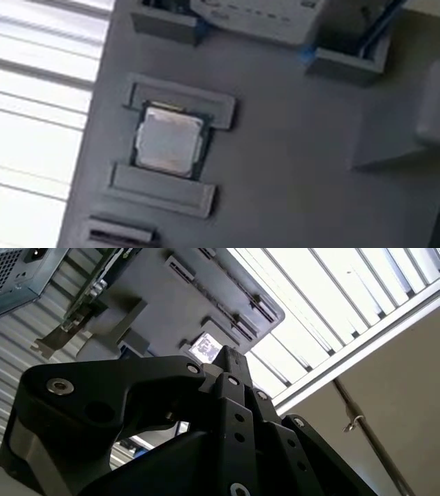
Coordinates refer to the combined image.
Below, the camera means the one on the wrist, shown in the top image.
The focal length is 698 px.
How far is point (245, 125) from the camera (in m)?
0.37
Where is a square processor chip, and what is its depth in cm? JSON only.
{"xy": [169, 139], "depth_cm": 36.0}
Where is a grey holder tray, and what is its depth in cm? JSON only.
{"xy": [344, 213], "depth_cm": 36.8}
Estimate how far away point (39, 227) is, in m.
0.37
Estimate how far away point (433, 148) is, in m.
0.24
